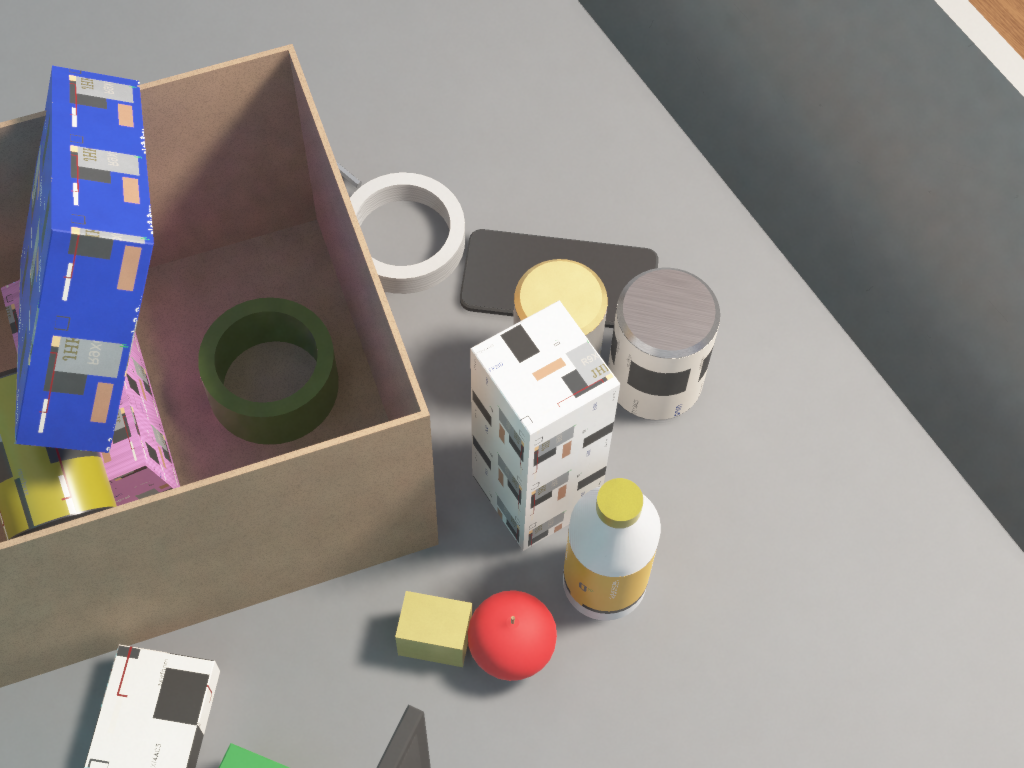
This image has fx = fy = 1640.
Less than 61 cm between the lens and the bottle seen at (610,550)? Reply YES or NO.

NO.

distance from camera to the point at (288,83)?

Approximately 116.1 cm.

As seen in the photo, which lies farther from the camera: the box seen at (540,421) or the point at (347,323)?

The point at (347,323).

For this image, is the point at (101,147) less than 60 cm away from the camera? Reply YES or NO.

NO.

